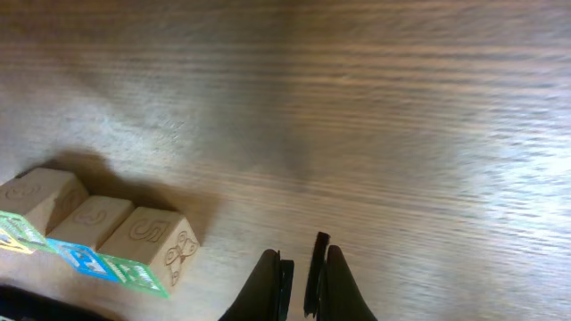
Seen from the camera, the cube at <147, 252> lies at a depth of 5 inches.
